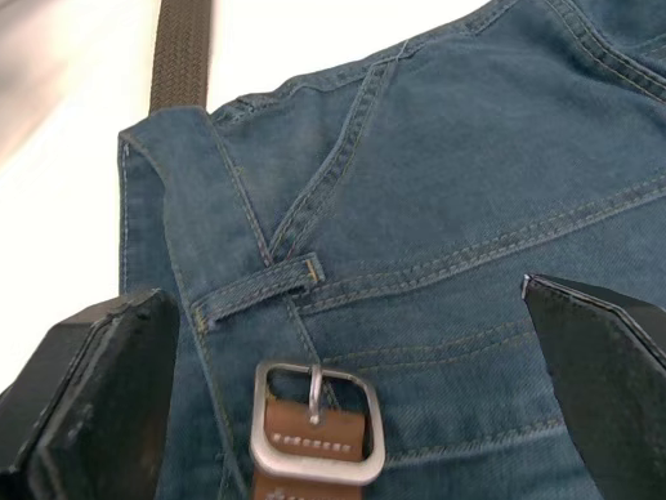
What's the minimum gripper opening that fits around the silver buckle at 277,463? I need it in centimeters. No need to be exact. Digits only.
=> 4
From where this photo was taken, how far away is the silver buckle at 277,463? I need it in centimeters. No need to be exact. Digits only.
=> 14
